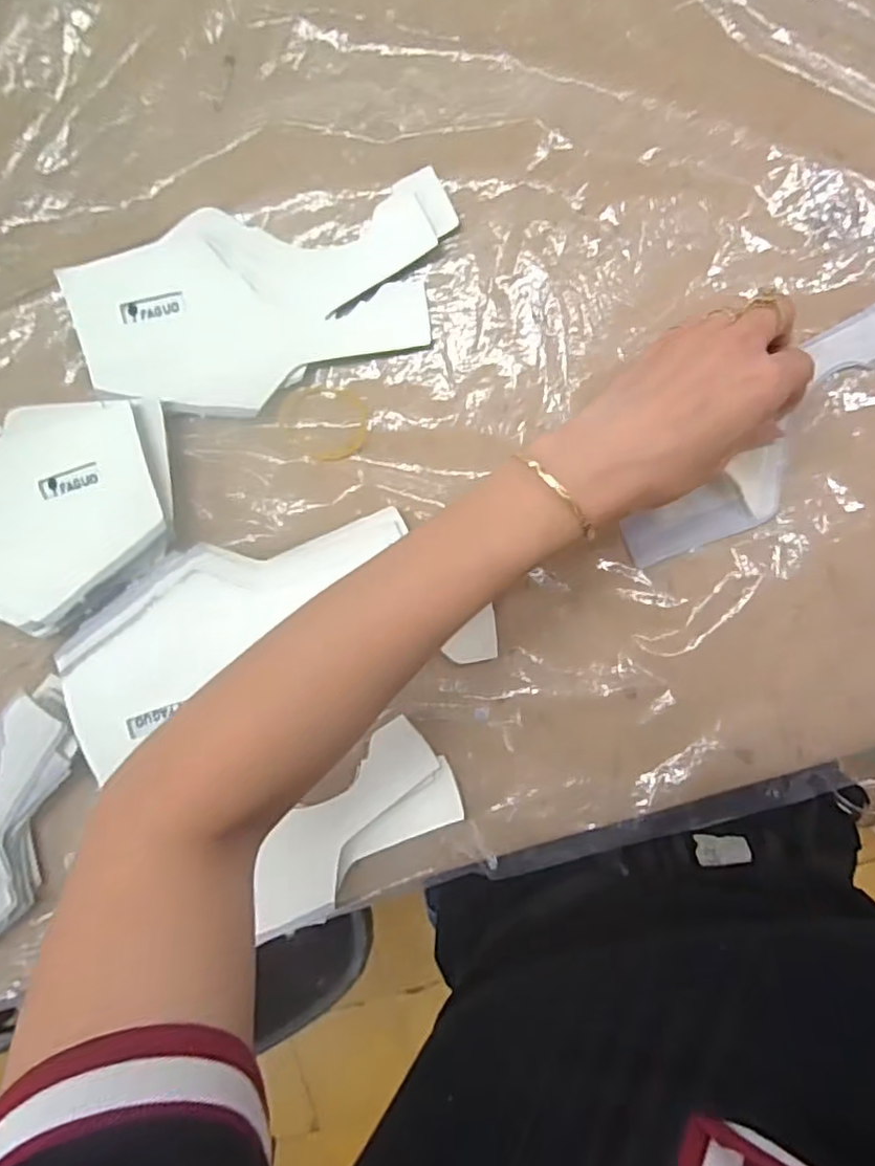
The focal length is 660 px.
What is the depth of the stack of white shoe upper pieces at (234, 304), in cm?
35.1
